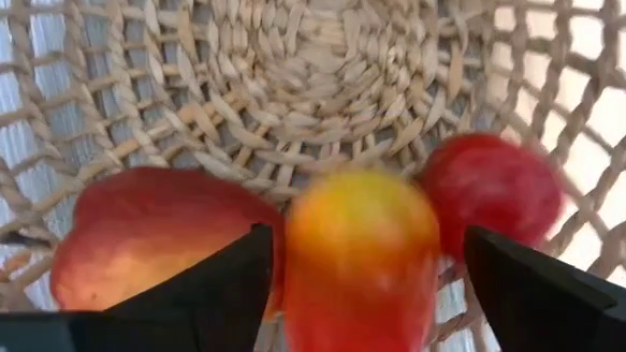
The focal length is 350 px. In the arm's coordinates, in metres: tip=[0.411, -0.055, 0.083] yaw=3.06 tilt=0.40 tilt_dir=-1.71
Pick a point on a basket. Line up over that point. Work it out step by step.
Basket: pixel (268, 83)
Going straight down, the gripper lands at: (374, 238)
Offset right in the picture ≈ -0.047 m
Offset up in the picture ≈ 0.070 m
Picture right, in the arm's axes = (cos(yaw), sin(yaw)) = (cos(3.06), sin(3.06)) = (-0.997, 0.082)
Picture up, in the arm's axes = (-sin(yaw), cos(yaw)) = (-0.082, -0.997)
Move = offset right * picture right + offset up * picture up = -0.047 * (-0.997, 0.082) + 0.070 * (-0.082, -0.997) = (0.041, -0.074) m
Goal = tip + move = (0.411, -0.055) + (0.041, -0.074) = (0.452, -0.129) m
Distance to move = sqrt(0.041^2 + (-0.074)^2) = 0.085 m
Lined up to begin with (within 0.02 m)? 0.085 >= 0.02, so no
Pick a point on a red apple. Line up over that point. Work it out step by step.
Red apple: pixel (158, 215)
Going straight down, the gripper lands at: (374, 238)
Offset right in the picture ≈ -0.074 m
Offset up in the picture ≈ 0.006 m
Picture right, in the arm's axes = (cos(yaw), sin(yaw)) = (cos(3.06), sin(3.06)) = (-0.997, 0.082)
Picture up, in the arm's axes = (-sin(yaw), cos(yaw)) = (-0.082, -0.997)
Move = offset right * picture right + offset up * picture up = -0.074 * (-0.997, 0.082) + 0.006 * (-0.082, -0.997) = (0.073, -0.012) m
Goal = tip + move = (0.411, -0.055) + (0.073, -0.012) = (0.484, -0.067) m
Distance to move = sqrt(0.073^2 + (-0.012)^2) = 0.074 m
Lined up to begin with (within 0.02 m)? 0.074 >= 0.02, so no
